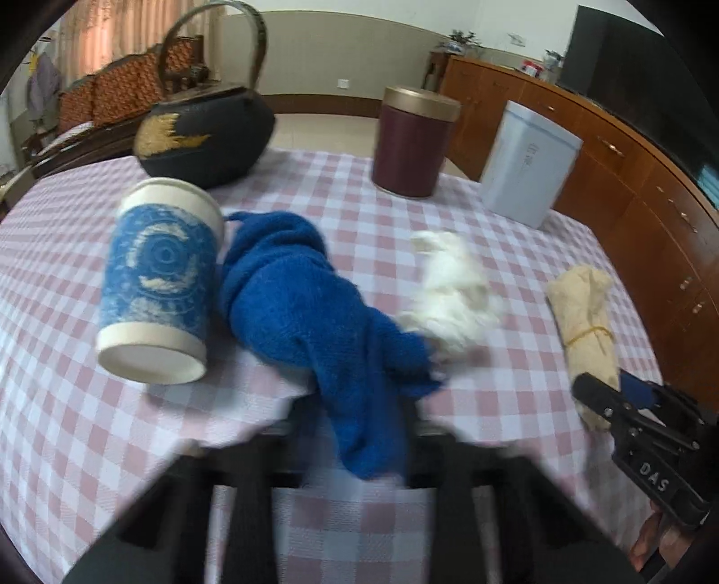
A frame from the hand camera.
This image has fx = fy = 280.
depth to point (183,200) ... 11 centimetres
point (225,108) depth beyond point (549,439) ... 5 centimetres
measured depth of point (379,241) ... 20 centimetres
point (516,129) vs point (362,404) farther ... point (516,129)
